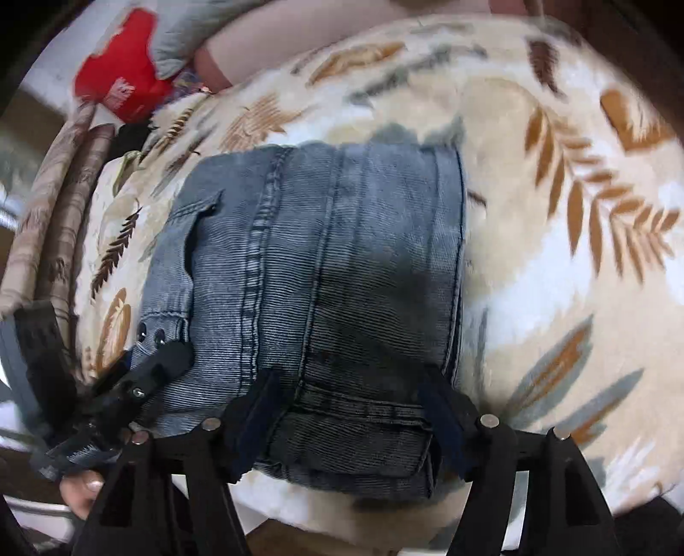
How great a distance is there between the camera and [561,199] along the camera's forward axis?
9.2 cm

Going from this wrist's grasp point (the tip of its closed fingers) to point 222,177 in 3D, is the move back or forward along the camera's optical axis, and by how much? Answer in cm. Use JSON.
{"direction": "forward", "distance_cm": 2.6}

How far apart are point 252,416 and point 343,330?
5.0cm

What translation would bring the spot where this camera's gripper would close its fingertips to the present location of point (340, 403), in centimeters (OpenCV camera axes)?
(-0.3, 0.5, -2.9)

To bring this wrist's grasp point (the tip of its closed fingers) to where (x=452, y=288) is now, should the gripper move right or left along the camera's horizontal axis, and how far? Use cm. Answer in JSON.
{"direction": "right", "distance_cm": 4.4}

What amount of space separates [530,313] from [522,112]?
12.8 centimetres

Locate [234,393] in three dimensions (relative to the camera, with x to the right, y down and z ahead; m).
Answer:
(-0.054, 0.045, 0.114)

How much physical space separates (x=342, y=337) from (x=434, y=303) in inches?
1.60

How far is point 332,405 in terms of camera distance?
0.331 ft

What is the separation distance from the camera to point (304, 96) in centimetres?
23.4

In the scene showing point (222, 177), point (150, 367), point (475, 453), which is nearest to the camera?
point (475, 453)

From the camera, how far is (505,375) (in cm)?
8.7

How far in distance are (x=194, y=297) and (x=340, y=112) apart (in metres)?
0.19

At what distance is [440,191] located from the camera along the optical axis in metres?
0.11

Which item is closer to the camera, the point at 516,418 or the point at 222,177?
the point at 516,418

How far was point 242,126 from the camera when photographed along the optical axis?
0.871 ft

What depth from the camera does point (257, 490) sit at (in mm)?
121

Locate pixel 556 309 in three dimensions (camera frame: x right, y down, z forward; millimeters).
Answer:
(89, 4, 85)

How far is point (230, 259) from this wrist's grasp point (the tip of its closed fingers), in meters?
0.09

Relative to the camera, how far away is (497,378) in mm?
88

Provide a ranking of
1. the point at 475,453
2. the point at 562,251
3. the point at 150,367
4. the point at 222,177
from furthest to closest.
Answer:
the point at 222,177
the point at 150,367
the point at 562,251
the point at 475,453

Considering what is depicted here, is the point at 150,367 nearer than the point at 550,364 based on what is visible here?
No

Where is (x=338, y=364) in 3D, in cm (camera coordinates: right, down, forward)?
(-0.3, 2.6, 10.6)

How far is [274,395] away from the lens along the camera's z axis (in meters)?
0.10

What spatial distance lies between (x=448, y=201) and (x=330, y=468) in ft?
0.42

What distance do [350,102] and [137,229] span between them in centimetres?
35.3

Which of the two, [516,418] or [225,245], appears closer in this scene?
[516,418]
